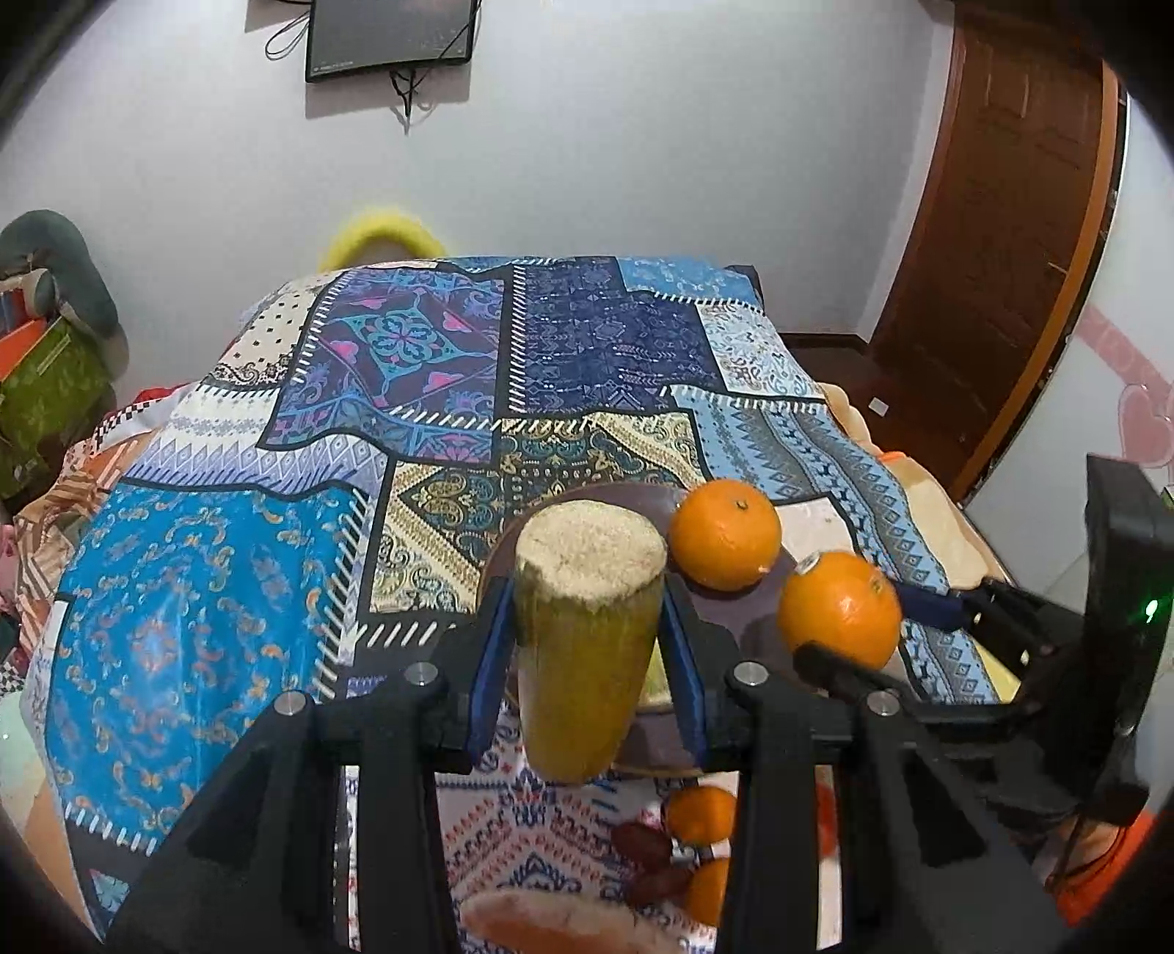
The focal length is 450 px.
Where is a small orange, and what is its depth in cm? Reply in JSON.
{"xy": [723, 531], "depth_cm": 23.4}
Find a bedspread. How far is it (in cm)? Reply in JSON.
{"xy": [336, 485], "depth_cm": 24.7}
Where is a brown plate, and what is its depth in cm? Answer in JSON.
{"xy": [654, 750], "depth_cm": 17.0}
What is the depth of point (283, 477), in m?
0.26
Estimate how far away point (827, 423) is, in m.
0.42
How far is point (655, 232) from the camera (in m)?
1.25
